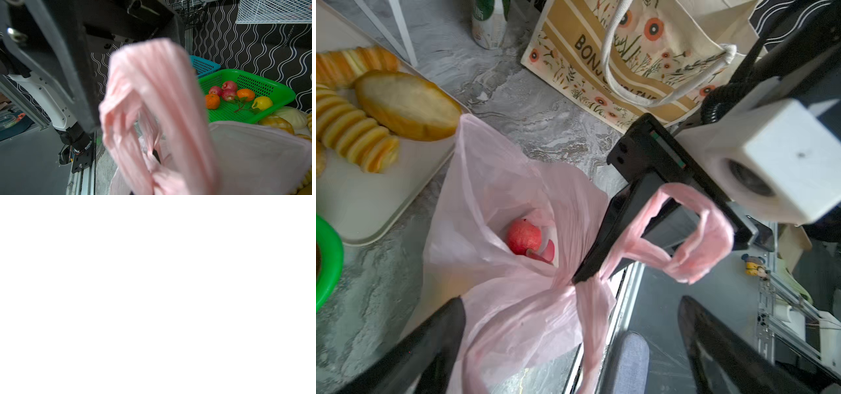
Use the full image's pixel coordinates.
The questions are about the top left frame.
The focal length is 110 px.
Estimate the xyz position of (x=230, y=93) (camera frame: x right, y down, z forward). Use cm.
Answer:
(34.9, -0.4, 47.5)

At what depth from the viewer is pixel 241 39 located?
502 mm

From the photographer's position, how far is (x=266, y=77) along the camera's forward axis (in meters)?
0.456

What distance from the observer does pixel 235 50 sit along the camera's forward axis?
538 millimetres

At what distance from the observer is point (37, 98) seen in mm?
298

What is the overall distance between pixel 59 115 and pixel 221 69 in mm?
782

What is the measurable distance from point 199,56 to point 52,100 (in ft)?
2.659

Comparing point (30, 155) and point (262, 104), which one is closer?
point (262, 104)

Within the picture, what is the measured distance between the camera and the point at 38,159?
1.537 feet

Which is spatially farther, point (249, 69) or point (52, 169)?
point (249, 69)

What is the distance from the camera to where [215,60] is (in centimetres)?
66.1

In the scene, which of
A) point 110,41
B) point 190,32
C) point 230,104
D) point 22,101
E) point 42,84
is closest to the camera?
point 110,41

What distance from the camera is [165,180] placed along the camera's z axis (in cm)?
6.3

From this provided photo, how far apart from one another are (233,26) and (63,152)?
929 millimetres

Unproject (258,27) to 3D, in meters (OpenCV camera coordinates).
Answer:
(0.431, -0.248, 0.433)

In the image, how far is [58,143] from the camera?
0.513 m

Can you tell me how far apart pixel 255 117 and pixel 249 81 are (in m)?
0.240
